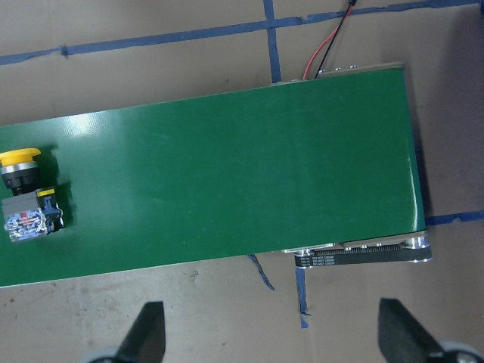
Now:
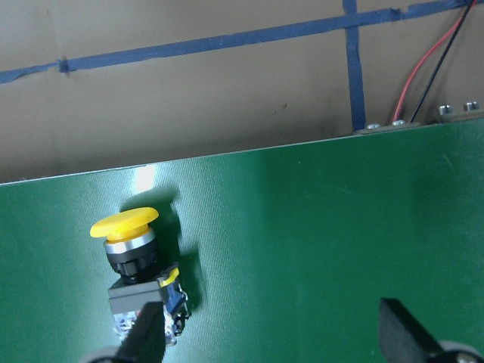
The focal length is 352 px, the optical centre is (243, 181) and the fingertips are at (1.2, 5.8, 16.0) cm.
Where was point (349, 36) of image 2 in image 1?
[269, 34]
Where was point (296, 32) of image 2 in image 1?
[234, 30]
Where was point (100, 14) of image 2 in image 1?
[92, 15]
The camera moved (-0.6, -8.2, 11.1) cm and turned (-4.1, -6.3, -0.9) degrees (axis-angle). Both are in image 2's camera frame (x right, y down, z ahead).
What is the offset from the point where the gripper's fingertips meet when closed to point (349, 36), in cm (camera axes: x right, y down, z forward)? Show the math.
Same point in image 1: (269, 34)
Lens distortion: small
Corrected for the turn = (269, 34) rotated by (4.1, 6.3, 0.9) degrees = (313, 2)
Disparity in x = 313 - 349 = -36 px
Pixels from centre = 313 - 243 = 70 px
Depth = (focal length × move right - pixels from centre × move ahead) / disparity = (352 × (-0.6) - 70 × 11.1) / (-36) = (-211.2 - 777) / (-36) = -988.2 / (-36) = 27.5 cm
Right of the camera = (x - centre x) × depth / focal length = (349 - 243) × 27.5 / 352 = 8.3 cm
Down from the camera = (y - centre y) × depth / focal length = (36 - 181) × 27.5 / 352 = -11.3 cm
Offset = (right, down, depth) - fingertips = (8.3, -11.3, 27.5) - (1.2, 5.8, 16.0) = (7.1, -17.1, 11.5) cm
Is that point where the fingertips would close? no
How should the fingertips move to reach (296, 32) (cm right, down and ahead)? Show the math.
Same point in image 1: (234, 30)
Lens distortion: small
Corrected for the turn = (234, 30) rotated by (4.1, 6.3, 0.9) degrees = (276, -1)
Disparity in y = -1 - 32 = -33 px
Pixels from centre = -1 - 181 = -182 px
Depth = (focal length × move down - pixels from centre × move ahead) / disparity = (352 × (-8.2) - (-182) × 11.1) / (-33) = (-2886.4 - (-2020.2)) / (-33) = -866.2 / (-33) = 26.2 cm
Right of the camera = (x - centre x) × depth / focal length = (296 - 243) × 26.2 / 352 = 3.9 cm
Down from the camera = (y - centre y) × depth / focal length = (32 - 181) × 26.2 / 352 = -11.1 cm
Offset = (right, down, depth) - fingertips = (3.9, -11.1, 26.2) - (1.2, 5.8, 16.0) = (2.7, -16.9, 10.2) cm
Is that point where the fingertips would close? no
